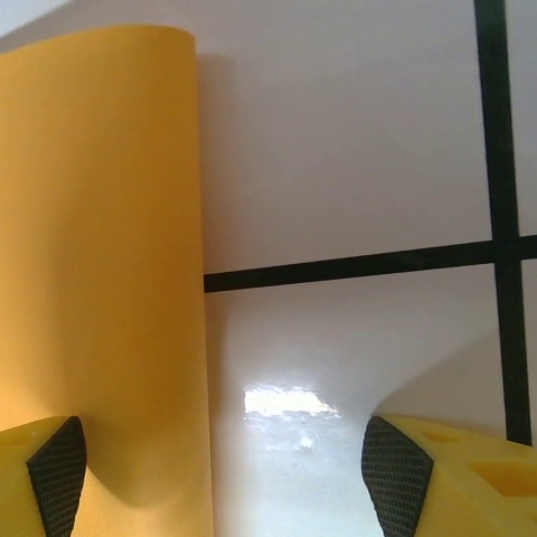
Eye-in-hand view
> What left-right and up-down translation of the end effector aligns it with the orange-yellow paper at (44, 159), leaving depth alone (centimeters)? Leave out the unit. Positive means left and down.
[+3.5, -5.4]
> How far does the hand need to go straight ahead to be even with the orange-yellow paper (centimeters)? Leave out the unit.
1.6
